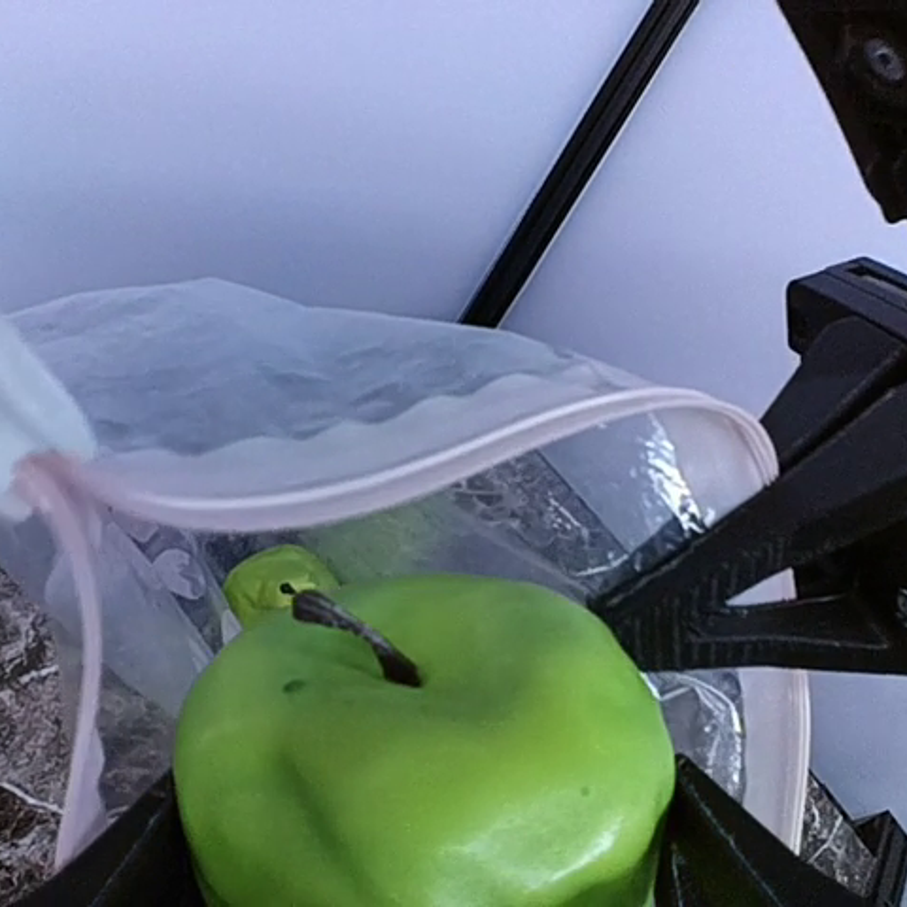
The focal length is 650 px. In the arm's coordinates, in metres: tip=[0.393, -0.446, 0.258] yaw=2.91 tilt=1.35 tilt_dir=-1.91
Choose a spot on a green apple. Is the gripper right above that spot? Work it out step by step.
Green apple: at (456, 745)
Spot straight below the gripper: (431, 799)
Error right in the picture ≈ -0.013 m (as if seen from straight overhead; perspective puts the point's pixel right of the landing spot)
Error up in the picture ≈ -0.007 m (as if seen from straight overhead; perspective puts the point's pixel above the landing spot)
Picture right, in the arm's axes = (cos(yaw), sin(yaw)) = (cos(2.91), sin(2.91)) = (-0.973, 0.230)
Picture up, in the arm's axes = (-sin(yaw), cos(yaw)) = (-0.230, -0.973)
Move = error right × picture right + error up × picture up = -0.013 × (-0.973, 0.230) + (-0.007) × (-0.230, -0.973) = (0.014, 0.004) m
New position = tip + move = (0.393, -0.446) + (0.014, 0.004) = (0.407, -0.442) m
Length of the move = √(0.014² + 0.004²) = 0.015 m
Lined up (within 0.02 m)? 0.015 < 0.02, so yes
